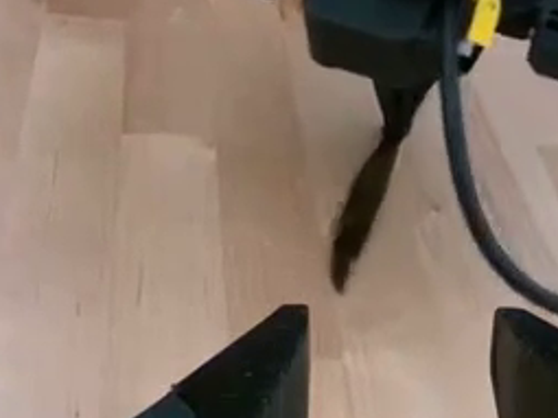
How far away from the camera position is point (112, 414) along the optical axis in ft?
0.85

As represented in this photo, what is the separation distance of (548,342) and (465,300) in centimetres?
24.1

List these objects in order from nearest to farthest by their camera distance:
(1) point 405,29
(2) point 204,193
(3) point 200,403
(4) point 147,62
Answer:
1. (3) point 200,403
2. (1) point 405,29
3. (2) point 204,193
4. (4) point 147,62

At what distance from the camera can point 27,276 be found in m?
0.29

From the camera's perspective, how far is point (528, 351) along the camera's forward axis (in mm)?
85

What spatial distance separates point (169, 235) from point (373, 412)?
0.386 feet

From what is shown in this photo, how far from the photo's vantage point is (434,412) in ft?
0.92

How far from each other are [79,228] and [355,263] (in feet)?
0.41

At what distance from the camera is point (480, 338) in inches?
12.14

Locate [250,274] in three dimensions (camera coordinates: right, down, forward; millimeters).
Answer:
(-12, 29, 311)

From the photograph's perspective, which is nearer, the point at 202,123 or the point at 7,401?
the point at 7,401

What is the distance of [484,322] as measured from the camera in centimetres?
31.4

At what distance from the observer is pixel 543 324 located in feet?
0.31

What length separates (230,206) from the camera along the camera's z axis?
33.7cm

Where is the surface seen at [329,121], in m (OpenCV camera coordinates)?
(0.028, -0.048, 0.390)

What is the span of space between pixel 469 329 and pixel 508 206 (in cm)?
8.8

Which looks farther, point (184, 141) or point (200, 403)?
point (184, 141)

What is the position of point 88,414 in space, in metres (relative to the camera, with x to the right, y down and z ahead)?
(-0.068, 0.074, 0.258)

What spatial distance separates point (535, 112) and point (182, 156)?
0.725ft

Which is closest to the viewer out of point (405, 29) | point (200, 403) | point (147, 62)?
point (200, 403)

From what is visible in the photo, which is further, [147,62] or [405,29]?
[147,62]

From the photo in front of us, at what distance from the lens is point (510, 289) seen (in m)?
0.33

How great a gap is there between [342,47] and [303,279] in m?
0.11
